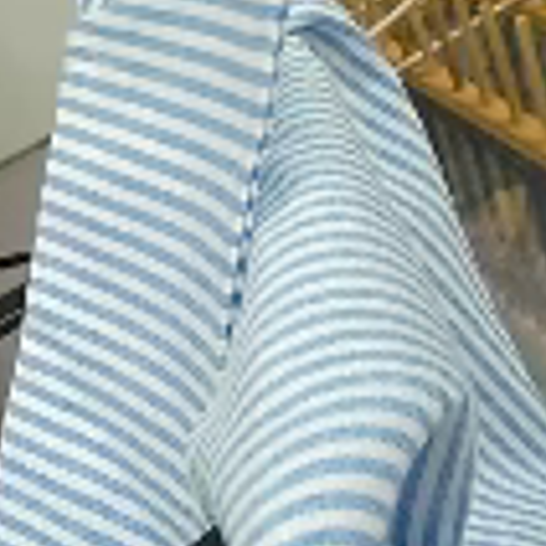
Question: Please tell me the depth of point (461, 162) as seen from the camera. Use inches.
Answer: ~33.6 in

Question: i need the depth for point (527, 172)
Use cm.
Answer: ~81.0 cm

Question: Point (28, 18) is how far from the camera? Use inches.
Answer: ~42.7 in

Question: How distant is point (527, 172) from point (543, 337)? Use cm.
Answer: ~18.5 cm

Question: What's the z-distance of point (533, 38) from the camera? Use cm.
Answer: ~93.9 cm

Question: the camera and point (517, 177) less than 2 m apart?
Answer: Yes

